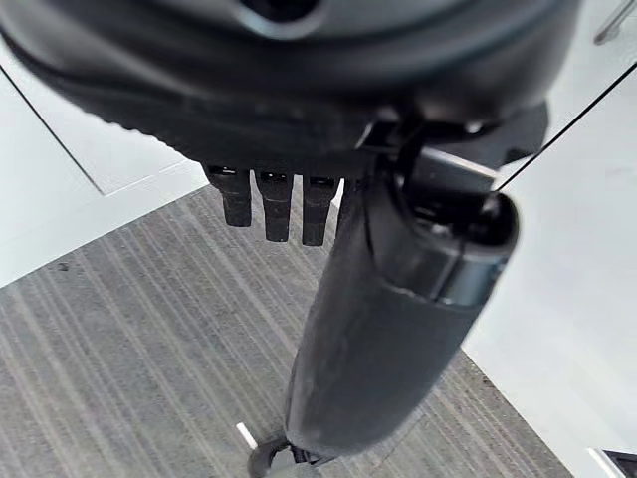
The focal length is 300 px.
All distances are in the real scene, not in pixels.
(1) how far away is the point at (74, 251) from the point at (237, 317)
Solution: Just about 34.8 centimeters.
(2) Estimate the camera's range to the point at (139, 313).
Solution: Roughly 57.9 centimeters from the viewpoint.
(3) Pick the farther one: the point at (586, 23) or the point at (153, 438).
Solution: The more distant is the point at (153, 438).
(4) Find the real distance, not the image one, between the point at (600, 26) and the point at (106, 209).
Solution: Looks like 73.0 centimeters.
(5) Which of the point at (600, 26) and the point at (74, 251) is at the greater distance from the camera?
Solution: It's the point at (74, 251).
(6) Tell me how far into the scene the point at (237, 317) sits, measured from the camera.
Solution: I'd estimate 59.9 centimeters.
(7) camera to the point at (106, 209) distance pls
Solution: 57.8 centimeters.
